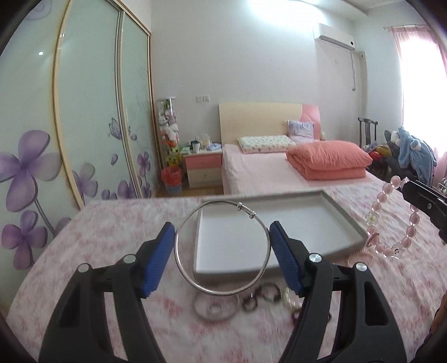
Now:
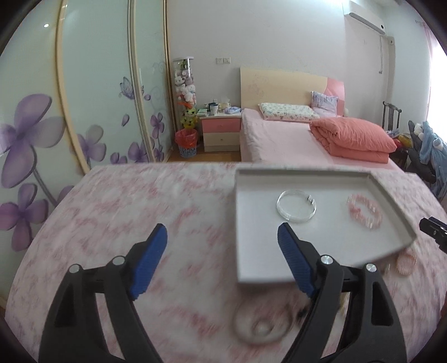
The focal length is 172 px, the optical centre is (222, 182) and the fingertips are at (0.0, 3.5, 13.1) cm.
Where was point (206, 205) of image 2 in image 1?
[180, 228]
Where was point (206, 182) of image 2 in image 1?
[181, 211]
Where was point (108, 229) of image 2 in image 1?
[106, 247]
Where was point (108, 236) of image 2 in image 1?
[106, 252]
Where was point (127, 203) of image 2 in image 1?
[120, 229]
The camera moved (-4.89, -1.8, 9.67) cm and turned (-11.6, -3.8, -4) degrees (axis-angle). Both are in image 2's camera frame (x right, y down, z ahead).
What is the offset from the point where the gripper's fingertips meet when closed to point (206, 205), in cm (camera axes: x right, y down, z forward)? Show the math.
Match in image 1: (180, 228)
Lens distortion: too large to triangulate
Depth by eye ≈ 29.0 cm
Right of the camera = (x − centre x) × depth / focal length = (206 − 222) × 29.0 / 172 = -2.7 cm
Down from the camera = (y − centre y) × depth / focal length = (205 − 182) × 29.0 / 172 = 3.9 cm
Offset = (right, down, depth) − fingertips = (-2.7, 3.9, 29.0) − (0.0, 3.5, 13.1) = (-2.7, 0.4, 15.9) cm
Between the fingers? no
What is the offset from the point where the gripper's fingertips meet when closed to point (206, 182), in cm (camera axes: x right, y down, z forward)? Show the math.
Match in image 1: (181, 211)
Lens distortion: too large to triangulate
Depth by eye ≈ 34.5 cm
Right of the camera = (x − centre x) × depth / focal length = (206 − 222) × 34.5 / 172 = -3.2 cm
Down from the camera = (y − centre y) × depth / focal length = (182 − 182) × 34.5 / 172 = 0.0 cm
Offset = (right, down, depth) − fingertips = (-3.2, 0.0, 34.5) − (0.0, 3.5, 13.1) = (-3.2, -3.5, 21.4) cm
Between the fingers? no
